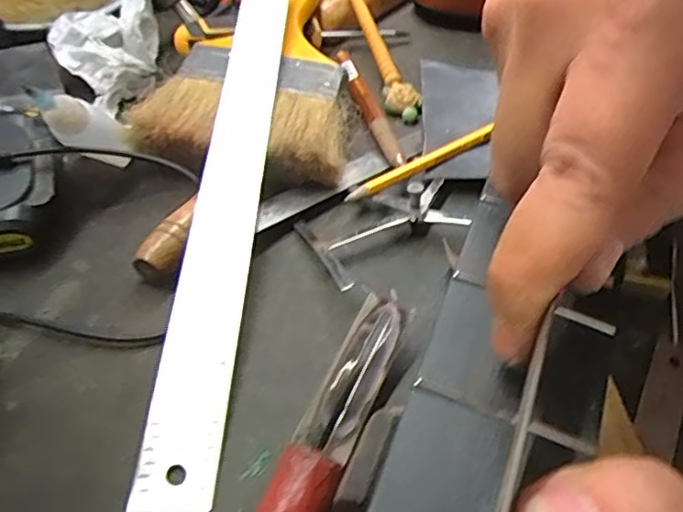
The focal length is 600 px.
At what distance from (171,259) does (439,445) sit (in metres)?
0.190

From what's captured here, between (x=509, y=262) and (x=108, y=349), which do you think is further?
(x=108, y=349)

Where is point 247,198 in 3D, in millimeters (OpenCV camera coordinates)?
(-46, -29, 305)

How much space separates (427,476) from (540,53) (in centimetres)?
9.8

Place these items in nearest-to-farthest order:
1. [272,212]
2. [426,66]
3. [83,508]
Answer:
1. [83,508]
2. [272,212]
3. [426,66]

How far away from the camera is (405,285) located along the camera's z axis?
303 millimetres

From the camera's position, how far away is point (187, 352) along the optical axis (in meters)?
0.259

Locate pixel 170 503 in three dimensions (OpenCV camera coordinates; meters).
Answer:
(-0.062, 0.090, 0.231)

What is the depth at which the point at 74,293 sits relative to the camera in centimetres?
29.6

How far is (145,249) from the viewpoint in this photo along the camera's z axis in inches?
11.39

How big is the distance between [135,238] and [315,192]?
0.096 meters

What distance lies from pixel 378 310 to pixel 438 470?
5.38 inches

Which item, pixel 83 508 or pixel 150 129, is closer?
pixel 83 508

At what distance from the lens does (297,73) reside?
36.2 cm

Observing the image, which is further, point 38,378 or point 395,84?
point 395,84

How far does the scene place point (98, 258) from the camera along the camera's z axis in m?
0.310

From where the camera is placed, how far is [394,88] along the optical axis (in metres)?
0.396

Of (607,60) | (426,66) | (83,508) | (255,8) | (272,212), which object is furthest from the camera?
(426,66)

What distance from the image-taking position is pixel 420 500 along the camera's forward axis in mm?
126

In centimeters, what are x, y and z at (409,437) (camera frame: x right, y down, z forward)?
(1.5, 4.0, 13.3)

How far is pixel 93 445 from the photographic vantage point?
24.5cm

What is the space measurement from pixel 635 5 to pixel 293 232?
0.757ft

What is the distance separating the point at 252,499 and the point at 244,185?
0.487 feet
